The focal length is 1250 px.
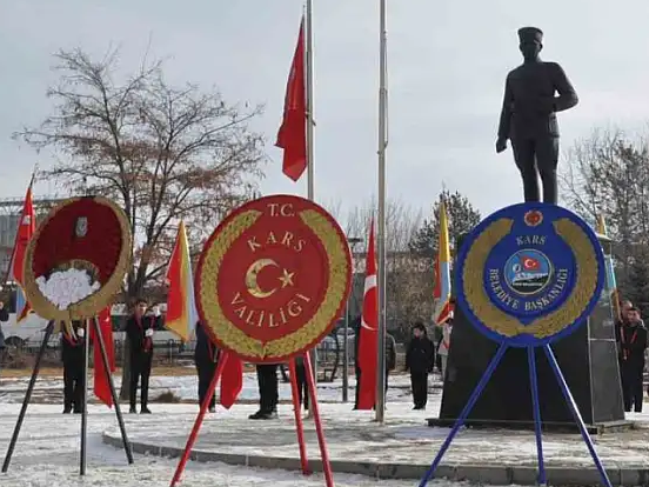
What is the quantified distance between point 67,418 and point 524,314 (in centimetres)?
966

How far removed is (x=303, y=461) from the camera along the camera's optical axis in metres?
10.5

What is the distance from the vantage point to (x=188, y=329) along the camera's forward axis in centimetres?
2663

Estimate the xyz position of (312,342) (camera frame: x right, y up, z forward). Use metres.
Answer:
(-0.09, -0.77, 9.78)

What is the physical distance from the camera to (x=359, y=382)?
20.1m

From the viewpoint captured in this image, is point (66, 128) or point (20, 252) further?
point (66, 128)

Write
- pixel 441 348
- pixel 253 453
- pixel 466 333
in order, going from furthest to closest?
pixel 441 348
pixel 466 333
pixel 253 453

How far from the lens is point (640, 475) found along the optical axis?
10134 mm

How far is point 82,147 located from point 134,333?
14412 mm

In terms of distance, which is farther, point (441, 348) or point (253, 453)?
point (441, 348)

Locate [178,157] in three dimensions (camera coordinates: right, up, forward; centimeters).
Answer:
(-393, 233, 3384)

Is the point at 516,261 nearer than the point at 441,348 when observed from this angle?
Yes

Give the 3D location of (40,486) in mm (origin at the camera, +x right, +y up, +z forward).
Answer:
(-2206, -1890, 9988)

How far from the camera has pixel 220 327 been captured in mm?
10094

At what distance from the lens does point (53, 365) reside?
1968 inches

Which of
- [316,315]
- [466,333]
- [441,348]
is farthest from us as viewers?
[441,348]

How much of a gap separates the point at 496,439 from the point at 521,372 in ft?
3.85

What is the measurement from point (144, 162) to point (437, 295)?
10.1m

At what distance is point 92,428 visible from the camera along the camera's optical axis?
15.7 m

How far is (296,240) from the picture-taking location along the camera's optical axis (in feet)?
33.0

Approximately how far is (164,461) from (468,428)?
3985 mm

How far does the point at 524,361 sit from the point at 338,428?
8.30 feet

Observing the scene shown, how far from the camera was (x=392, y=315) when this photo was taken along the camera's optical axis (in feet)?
197
